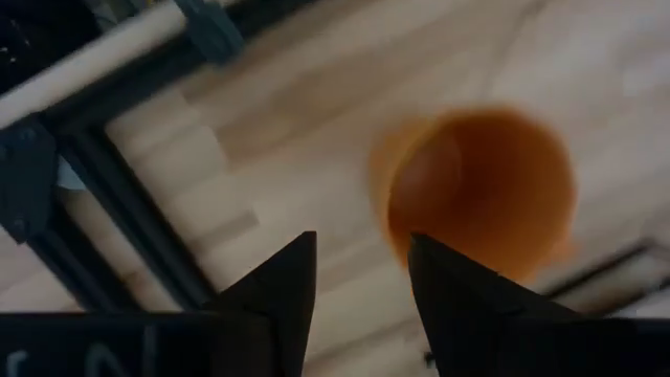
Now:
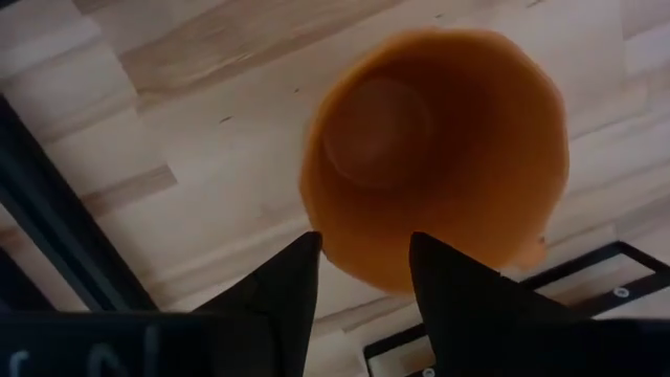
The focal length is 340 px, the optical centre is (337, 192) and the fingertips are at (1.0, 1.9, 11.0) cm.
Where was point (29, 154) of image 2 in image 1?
[152, 213]
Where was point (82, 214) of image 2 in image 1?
[189, 256]
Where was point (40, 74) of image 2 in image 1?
[156, 153]
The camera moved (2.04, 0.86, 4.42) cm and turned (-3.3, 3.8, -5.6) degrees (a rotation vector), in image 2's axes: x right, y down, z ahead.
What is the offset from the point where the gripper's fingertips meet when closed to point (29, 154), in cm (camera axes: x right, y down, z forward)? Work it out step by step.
Same point in image 1: (152, 213)
Lens distortion: small
Corrected for the turn = (152, 213) rotated by (3.3, -3.8, 5.6) degrees = (121, 174)
Shift in x = 121 - 29 = 92 px
Pixels from centre = 121 - 337 = -216 px
Depth = (focal length × move right - pixels from centre × move ahead) / shift = (340 × 2.04 - (-216) × 4.42) / 92 = (693.6 - (-954.72)) / 92 = 1648.32 / 92 = 17.9 cm
Right of the camera ≈ -16.4 cm
Down from the camera ≈ -2.0 cm
Offset = (right, down, depth) - fingertips = (-16.4, -2.0, 17.9) - (1.0, 1.9, 11.0) = (-17.4, -3.9, 6.9) cm
Between the fingers? no
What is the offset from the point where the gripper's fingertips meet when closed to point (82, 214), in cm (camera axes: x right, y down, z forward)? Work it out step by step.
Same point in image 1: (189, 256)
Lens distortion: small
Corrected for the turn = (189, 256) rotated by (3.3, -3.8, 5.6) degrees = (158, 222)
Shift in x = 158 - 82 = 76 px
Pixels from centre = 158 - 337 = -179 px
Depth = (focal length × move right - pixels from centre × move ahead) / shift = (340 × 2.04 - (-179) × 4.42) / 76 = (693.6 - (-791.18)) / 76 = 1484.78 / 76 = 19.5 cm
Right of the camera ≈ -14.8 cm
Down from the camera ≈ 1.3 cm
Offset = (right, down, depth) - fingertips = (-14.8, 1.3, 19.5) - (1.0, 1.9, 11.0) = (-15.8, -0.6, 8.5) cm
Between the fingers? no
